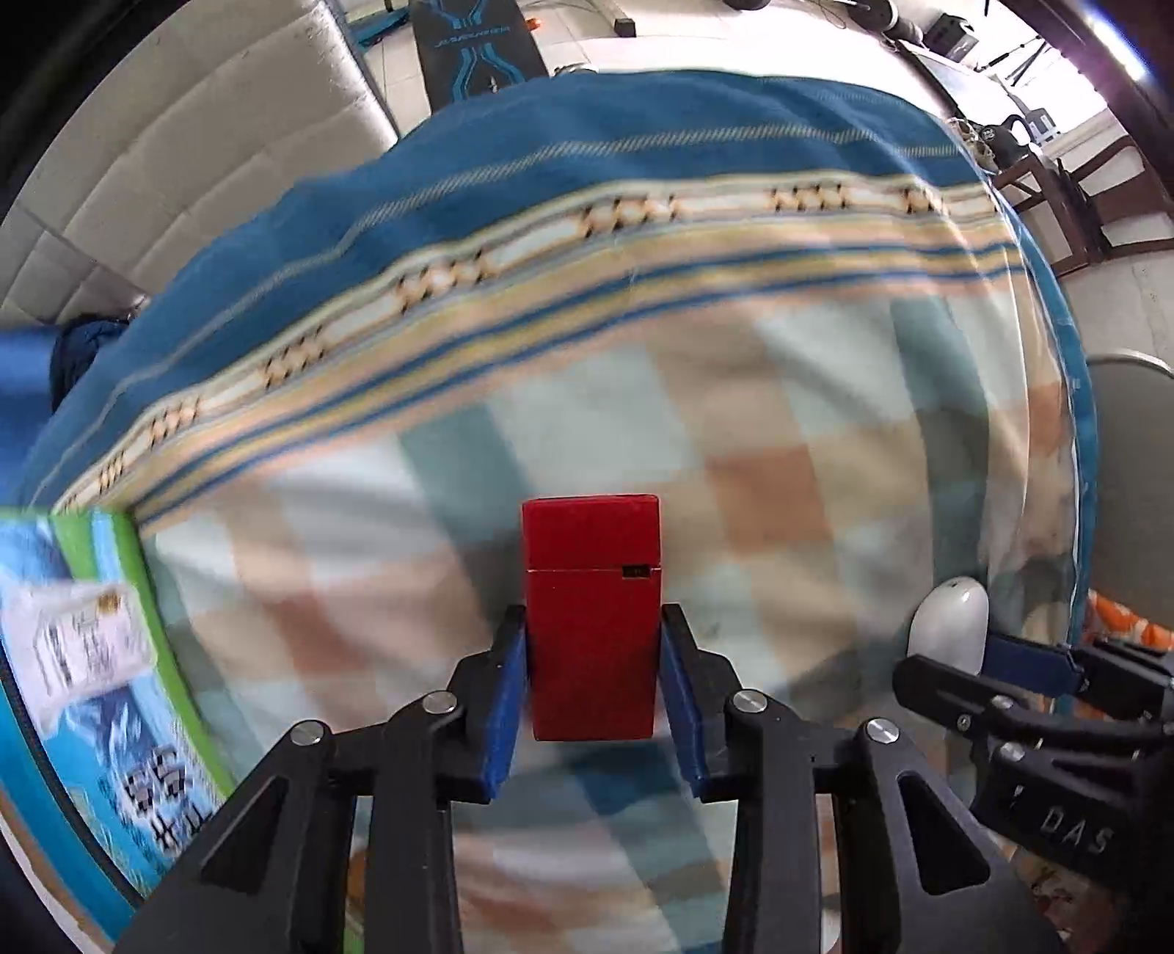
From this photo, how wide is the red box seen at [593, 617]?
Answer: About 3.2 cm.
